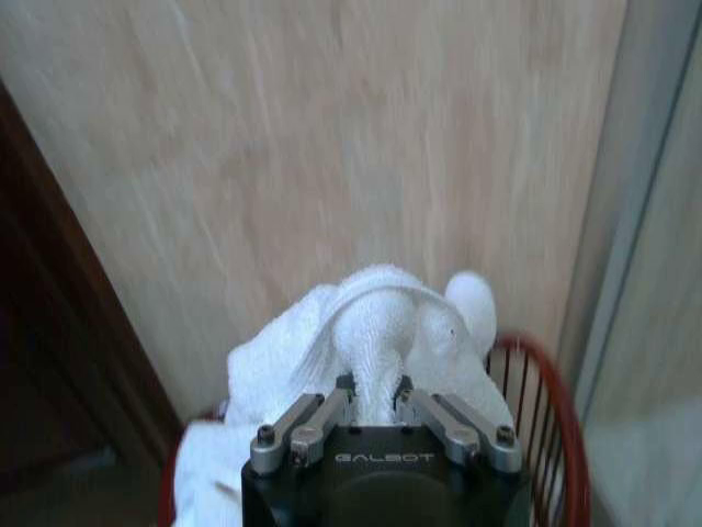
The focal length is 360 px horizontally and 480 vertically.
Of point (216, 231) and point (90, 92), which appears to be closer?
point (90, 92)

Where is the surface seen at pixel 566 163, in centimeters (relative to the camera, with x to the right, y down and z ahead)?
(23.2, -8.6, 38.7)

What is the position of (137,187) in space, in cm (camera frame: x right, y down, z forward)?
(-21.0, -5.8, 33.7)

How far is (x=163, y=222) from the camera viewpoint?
35.6 cm

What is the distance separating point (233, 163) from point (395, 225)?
176mm

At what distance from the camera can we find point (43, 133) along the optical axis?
30.5 centimetres

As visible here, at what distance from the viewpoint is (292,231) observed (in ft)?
1.252

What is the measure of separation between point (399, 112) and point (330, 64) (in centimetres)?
7.4

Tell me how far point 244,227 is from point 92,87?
0.503 ft

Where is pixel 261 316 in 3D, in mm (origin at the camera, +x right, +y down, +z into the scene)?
(-113, 44, 423)

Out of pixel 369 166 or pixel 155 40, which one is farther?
pixel 369 166

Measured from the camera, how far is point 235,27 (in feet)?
0.957

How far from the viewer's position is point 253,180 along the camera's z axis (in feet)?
1.153

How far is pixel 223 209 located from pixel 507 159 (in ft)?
0.990

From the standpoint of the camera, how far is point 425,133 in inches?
13.93

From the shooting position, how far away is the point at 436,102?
1.124 ft

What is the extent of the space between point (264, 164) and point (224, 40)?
87 millimetres

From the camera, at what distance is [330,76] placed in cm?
31.8

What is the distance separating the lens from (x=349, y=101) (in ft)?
1.082

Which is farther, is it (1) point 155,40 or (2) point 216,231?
(2) point 216,231

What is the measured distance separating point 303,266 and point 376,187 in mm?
107
